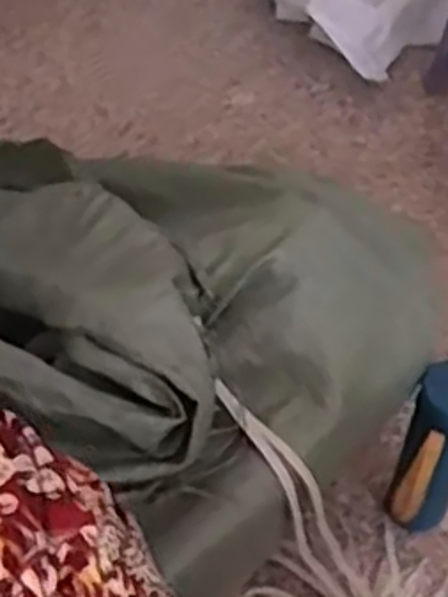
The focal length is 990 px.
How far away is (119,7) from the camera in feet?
4.70

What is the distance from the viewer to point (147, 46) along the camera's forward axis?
1423mm

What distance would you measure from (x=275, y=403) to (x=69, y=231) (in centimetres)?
20.3

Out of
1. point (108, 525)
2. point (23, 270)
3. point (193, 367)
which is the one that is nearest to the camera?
point (108, 525)

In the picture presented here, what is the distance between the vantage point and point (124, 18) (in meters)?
1.43

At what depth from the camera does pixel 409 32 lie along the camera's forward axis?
1.39 meters

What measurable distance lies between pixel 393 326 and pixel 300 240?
0.360ft

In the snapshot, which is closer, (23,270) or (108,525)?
(108,525)

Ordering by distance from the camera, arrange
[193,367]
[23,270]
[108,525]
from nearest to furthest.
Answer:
[108,525] < [193,367] < [23,270]

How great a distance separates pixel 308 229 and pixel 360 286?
0.06 m

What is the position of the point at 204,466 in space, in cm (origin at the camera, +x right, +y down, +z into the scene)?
(-1.3, 12.0, 71.5)

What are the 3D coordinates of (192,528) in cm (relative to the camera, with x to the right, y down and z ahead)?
(-2.2, 16.6, 72.6)

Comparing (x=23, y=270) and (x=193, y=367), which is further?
(x=23, y=270)

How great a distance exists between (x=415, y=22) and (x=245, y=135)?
0.998ft

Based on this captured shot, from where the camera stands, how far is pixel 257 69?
1.37 meters

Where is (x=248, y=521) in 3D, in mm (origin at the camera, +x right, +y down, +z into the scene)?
(19, 166, 746)

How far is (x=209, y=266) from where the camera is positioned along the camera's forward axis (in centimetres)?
77.6

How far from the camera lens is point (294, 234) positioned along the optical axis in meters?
0.79

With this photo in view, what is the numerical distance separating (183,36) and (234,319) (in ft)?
2.55

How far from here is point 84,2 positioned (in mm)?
1419

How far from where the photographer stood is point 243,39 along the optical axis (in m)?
1.42

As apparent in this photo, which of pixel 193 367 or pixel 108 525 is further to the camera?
pixel 193 367

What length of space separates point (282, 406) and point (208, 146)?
24.13 inches
